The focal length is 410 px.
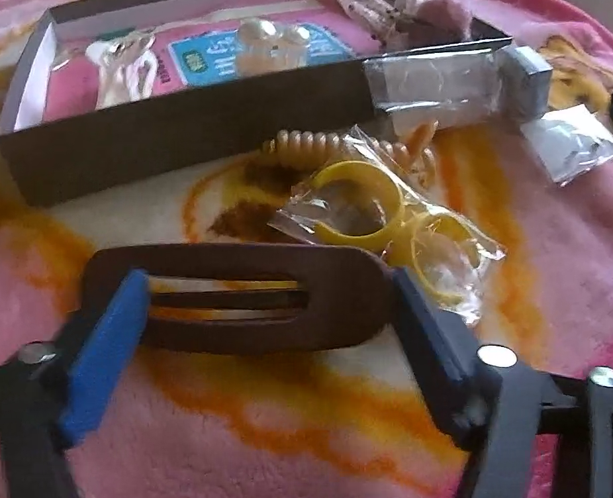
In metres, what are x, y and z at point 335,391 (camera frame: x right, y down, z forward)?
(0.010, 0.044, 0.120)

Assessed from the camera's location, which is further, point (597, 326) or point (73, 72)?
point (73, 72)

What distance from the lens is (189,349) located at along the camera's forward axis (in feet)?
0.381

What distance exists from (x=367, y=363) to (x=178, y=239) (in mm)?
80

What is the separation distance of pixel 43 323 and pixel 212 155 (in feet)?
0.349

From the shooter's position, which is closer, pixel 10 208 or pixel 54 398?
pixel 54 398

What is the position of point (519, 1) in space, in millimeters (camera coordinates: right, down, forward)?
(296, -306, 413)

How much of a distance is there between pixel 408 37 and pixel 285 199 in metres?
0.155

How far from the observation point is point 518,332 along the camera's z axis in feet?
0.451

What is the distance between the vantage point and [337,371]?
4.88 inches

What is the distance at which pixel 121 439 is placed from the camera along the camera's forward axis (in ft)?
0.337

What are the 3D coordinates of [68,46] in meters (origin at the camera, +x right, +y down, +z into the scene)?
(-0.207, -0.170, 0.277)

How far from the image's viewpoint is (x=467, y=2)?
1.329ft

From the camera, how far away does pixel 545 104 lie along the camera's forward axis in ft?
0.645

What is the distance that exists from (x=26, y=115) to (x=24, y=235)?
7.7cm

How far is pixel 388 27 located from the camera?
24.3cm

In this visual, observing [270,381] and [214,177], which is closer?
[270,381]

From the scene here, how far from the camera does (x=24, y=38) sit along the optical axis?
29.8cm

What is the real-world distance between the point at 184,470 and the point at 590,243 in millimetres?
194

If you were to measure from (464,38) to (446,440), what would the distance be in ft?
0.753

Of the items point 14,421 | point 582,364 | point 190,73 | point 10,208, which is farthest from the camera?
point 190,73

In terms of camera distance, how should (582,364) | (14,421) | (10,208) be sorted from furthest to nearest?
(10,208) → (582,364) → (14,421)

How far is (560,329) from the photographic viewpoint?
0.139 meters
